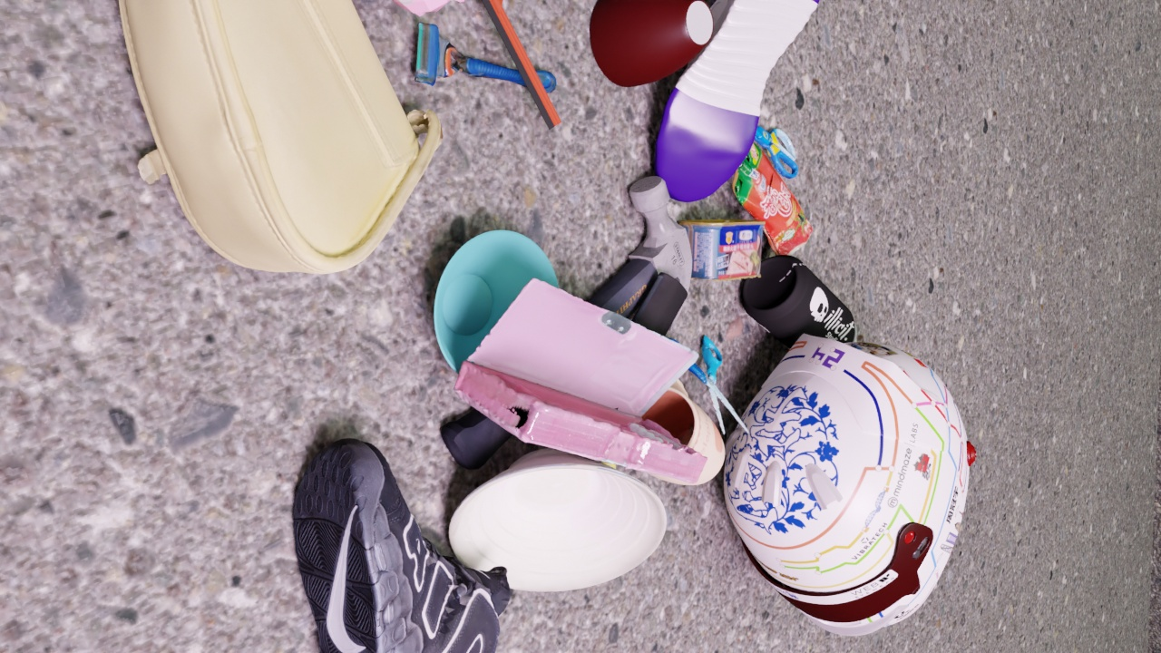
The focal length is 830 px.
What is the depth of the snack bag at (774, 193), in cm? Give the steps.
Endpoints: (743, 161), (799, 247)
True span ≈ 11.2 cm
Apparent span = sqrt((799 - 743)^2 + (247 - 161)^2) = 103 px
Distance from the camera = focal length * true span / apparent span = 830 * 11.2 / 103 = 90.3 cm
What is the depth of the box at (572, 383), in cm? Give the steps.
Endpoints: (469, 355), (719, 466)
True span ≈ 21.8 cm
Apparent span = sqrt((719 - 469)^2 + (466 - 355)^2) = 274 px
Distance from the camera = focal length * true span / apparent span = 830 * 21.8 / 274 = 66.0 cm
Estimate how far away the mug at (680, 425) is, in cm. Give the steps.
Endpoints: (678, 380), (678, 484)
True span ≈ 10.2 cm
Apparent span = 484 - 380 = 104 px
Distance from the camera = focal length * true span / apparent span = 830 * 10.2 / 104 = 81.4 cm
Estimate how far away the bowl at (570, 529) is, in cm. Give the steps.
Endpoints: (449, 523), (666, 523)
True span ≈ 18.2 cm
Apparent span = 666 - 449 = 217 px
Distance from the camera = focal length * true span / apparent span = 830 * 18.2 / 217 = 69.6 cm
